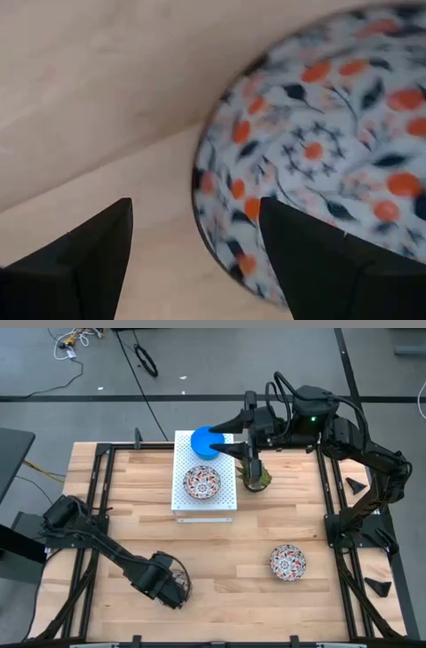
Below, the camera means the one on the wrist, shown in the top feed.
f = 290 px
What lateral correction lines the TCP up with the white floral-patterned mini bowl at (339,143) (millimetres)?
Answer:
74 millimetres right or so.
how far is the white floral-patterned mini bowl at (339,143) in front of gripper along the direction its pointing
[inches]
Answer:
1.7 inches along the approach axis.
